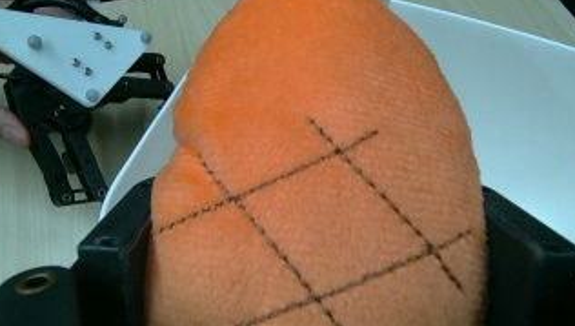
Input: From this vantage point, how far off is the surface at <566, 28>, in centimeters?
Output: 42.9 cm.
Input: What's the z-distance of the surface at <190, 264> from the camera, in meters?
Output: 0.066 m.
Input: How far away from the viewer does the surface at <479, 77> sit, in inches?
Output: 9.5 in.
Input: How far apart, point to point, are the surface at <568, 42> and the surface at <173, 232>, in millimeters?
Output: 485 mm.
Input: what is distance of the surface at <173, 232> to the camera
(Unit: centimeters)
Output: 6.9 cm.
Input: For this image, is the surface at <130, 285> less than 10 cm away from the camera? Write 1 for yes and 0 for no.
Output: 1
